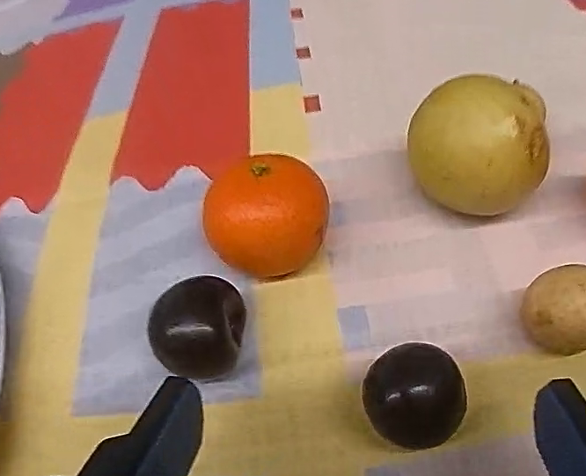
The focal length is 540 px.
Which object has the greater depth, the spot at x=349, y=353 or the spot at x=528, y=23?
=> the spot at x=528, y=23
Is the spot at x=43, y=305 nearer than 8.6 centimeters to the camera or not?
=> no
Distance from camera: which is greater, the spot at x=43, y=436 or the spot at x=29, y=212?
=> the spot at x=29, y=212
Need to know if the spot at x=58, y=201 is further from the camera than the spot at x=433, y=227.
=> yes
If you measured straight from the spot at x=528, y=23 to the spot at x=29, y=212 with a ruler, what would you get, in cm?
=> 28.9 centimeters
